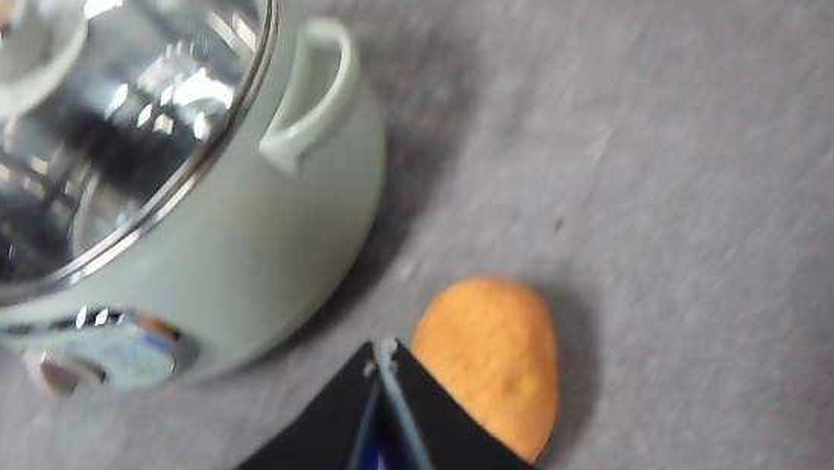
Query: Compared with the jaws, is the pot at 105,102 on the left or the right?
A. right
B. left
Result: B. left
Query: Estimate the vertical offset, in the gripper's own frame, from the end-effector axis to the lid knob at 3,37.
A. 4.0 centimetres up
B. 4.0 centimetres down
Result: A. 4.0 centimetres up
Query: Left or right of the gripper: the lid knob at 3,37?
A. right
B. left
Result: B. left
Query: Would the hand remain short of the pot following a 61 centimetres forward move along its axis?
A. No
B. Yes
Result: A. No
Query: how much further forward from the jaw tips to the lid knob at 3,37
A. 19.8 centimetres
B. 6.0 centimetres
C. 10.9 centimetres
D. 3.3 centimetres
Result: A. 19.8 centimetres
